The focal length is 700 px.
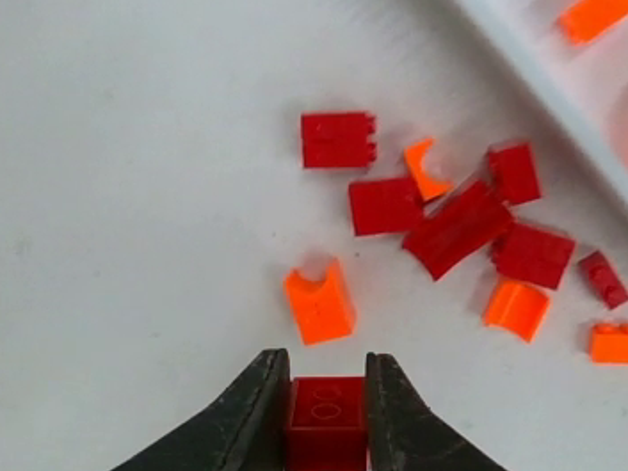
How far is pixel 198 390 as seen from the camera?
24.4cm

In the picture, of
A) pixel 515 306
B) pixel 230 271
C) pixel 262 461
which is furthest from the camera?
pixel 230 271

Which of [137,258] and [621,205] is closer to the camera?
[621,205]

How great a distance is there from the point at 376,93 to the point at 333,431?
11.5 cm

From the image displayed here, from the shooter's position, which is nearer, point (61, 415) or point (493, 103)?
point (493, 103)

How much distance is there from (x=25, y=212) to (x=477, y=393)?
0.16 m

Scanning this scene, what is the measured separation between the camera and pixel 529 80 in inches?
6.62

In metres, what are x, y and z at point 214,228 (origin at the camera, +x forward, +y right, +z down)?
(0.231, -0.032, -0.002)

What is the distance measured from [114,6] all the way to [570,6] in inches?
5.32

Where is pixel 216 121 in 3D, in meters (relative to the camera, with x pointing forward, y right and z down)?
(0.224, -0.030, -0.035)

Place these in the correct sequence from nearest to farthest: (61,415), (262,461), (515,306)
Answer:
(262,461), (515,306), (61,415)

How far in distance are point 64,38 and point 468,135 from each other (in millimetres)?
130

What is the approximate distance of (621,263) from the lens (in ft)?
0.69

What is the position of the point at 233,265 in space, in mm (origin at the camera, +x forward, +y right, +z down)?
(232, -26, 10)

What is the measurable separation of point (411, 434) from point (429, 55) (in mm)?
142

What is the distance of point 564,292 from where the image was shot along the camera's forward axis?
215mm

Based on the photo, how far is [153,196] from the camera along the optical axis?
0.763 ft

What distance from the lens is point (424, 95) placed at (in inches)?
8.31

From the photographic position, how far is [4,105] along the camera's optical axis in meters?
0.23

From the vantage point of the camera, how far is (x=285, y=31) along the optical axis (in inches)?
8.45

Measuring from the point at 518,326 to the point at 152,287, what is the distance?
0.401 feet

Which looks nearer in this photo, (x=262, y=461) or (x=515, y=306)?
(x=262, y=461)

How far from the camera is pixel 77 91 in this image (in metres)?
0.23
